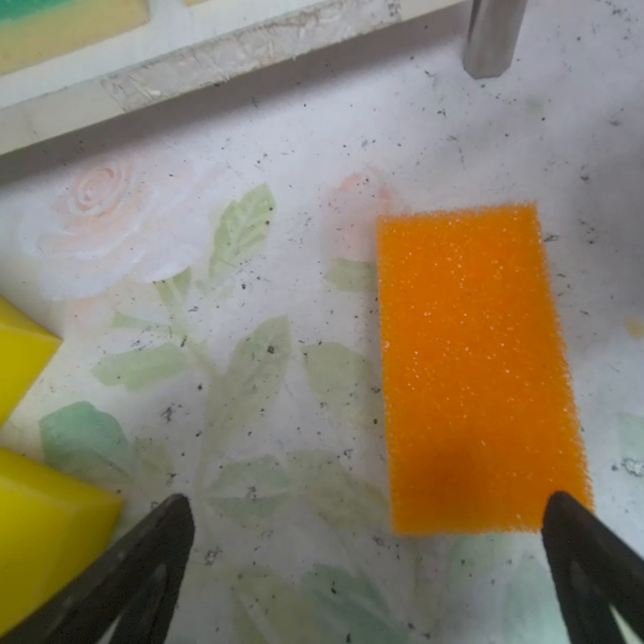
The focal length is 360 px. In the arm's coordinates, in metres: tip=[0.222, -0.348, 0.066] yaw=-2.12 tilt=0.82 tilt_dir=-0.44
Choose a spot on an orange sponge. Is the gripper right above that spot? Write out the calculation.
Orange sponge: at (484, 444)
Spot straight below the gripper: (381, 495)
Error right in the picture ~ 0.038 m
Error up in the picture ~ 0.018 m
Picture right, in the arm's axes = (cos(yaw), sin(yaw)) = (cos(-2.12), sin(-2.12)) = (-0.522, -0.853)
Picture up, in the arm's axes = (-sin(yaw), cos(yaw)) = (0.853, -0.522)
Move = error right * picture right + error up * picture up = 0.038 * (-0.522, -0.853) + 0.018 * (0.853, -0.522) = (-0.004, -0.042) m
Target = tip + move = (0.222, -0.348) + (-0.004, -0.042) = (0.218, -0.390) m
Distance to move = sqrt((-0.004)**2 + (-0.042)**2) = 0.042 m
Lined up (within 0.02 m)? 0.042 >= 0.02, so no
